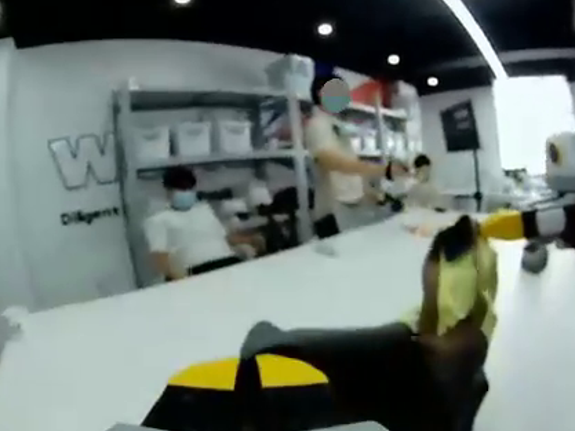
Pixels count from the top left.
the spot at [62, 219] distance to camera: 194 cm
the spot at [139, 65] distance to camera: 230 cm
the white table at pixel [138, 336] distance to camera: 58 cm
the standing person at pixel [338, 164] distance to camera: 152 cm
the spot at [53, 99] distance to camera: 180 cm
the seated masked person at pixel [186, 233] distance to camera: 170 cm
